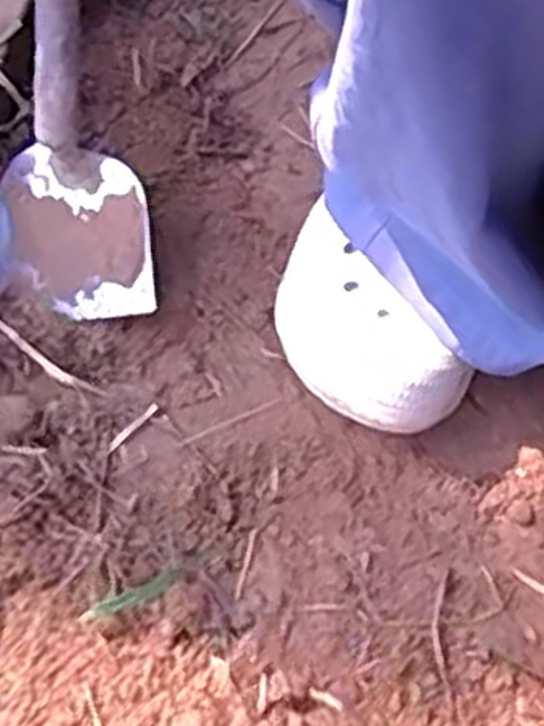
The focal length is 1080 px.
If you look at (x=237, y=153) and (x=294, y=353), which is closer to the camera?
(x=294, y=353)

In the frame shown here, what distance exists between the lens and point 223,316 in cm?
53.4

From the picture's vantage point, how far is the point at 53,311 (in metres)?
0.521

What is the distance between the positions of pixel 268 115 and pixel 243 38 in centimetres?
5.3

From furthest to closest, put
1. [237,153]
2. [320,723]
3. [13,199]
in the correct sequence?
1. [237,153]
2. [13,199]
3. [320,723]

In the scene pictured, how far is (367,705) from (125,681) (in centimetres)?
10.3

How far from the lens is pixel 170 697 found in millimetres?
469

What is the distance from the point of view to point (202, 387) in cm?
52.4

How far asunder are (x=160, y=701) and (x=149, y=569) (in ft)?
0.180

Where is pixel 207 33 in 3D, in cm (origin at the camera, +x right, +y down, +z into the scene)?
(-3.8, -19.1, 61.3)

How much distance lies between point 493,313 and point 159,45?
26.1cm

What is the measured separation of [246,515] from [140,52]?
0.868ft

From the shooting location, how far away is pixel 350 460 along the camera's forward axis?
0.519 metres

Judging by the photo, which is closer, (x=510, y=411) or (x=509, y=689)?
(x=509, y=689)

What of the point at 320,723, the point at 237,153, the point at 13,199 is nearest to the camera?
the point at 320,723

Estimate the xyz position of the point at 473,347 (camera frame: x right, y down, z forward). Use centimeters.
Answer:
(8.9, -0.7, 47.3)

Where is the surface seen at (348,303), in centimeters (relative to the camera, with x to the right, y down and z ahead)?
(3.6, -2.7, 49.2)

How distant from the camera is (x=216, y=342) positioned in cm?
53.0

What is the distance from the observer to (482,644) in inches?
19.10

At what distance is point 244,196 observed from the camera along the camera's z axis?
57.1cm

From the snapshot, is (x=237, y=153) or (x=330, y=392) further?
(x=237, y=153)

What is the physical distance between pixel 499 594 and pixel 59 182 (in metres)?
0.279

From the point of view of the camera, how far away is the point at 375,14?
22.9 centimetres
